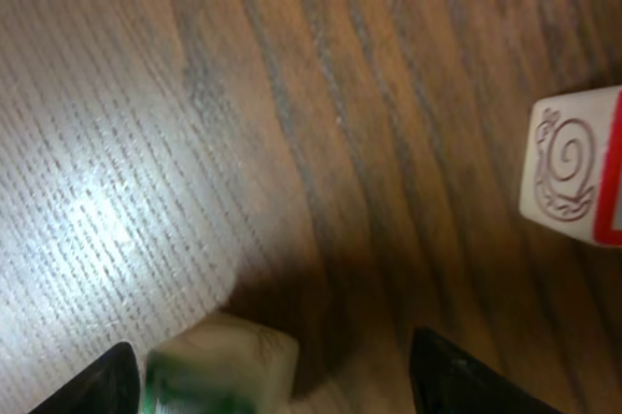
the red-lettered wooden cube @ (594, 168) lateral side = right
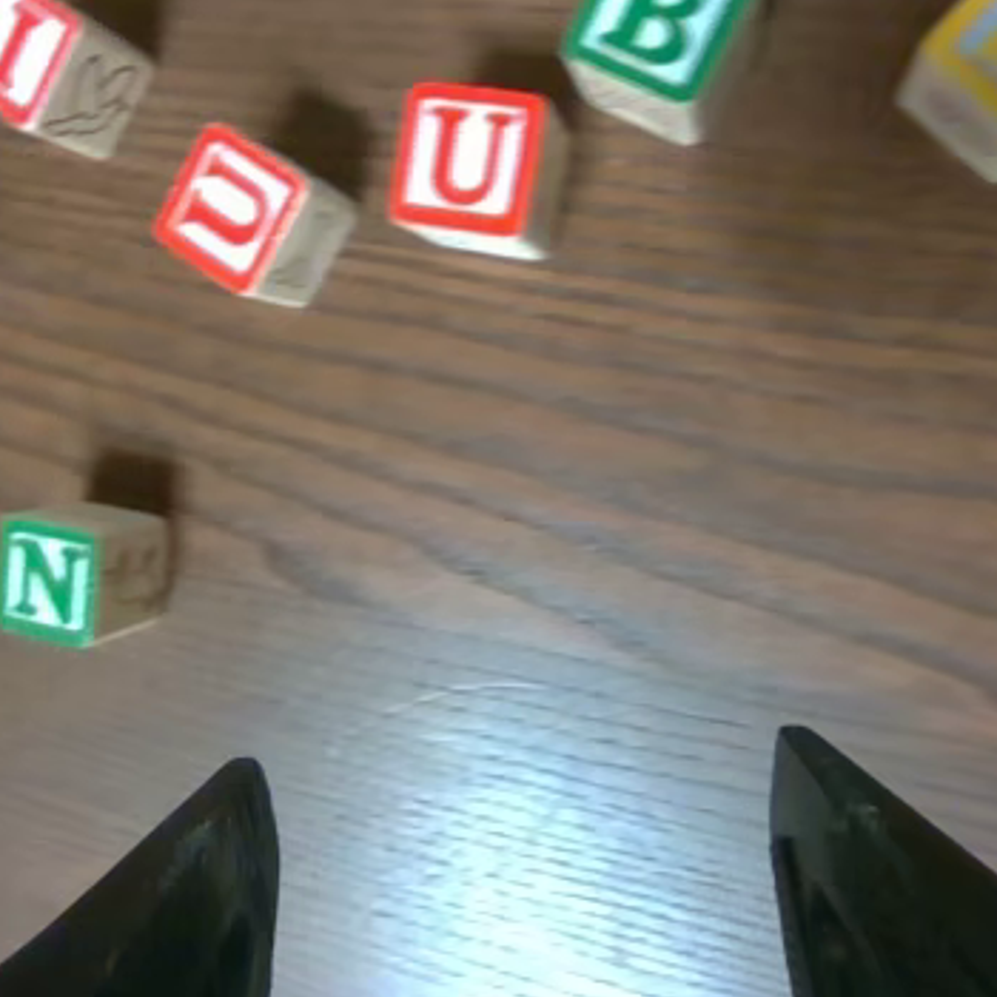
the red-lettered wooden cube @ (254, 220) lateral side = left
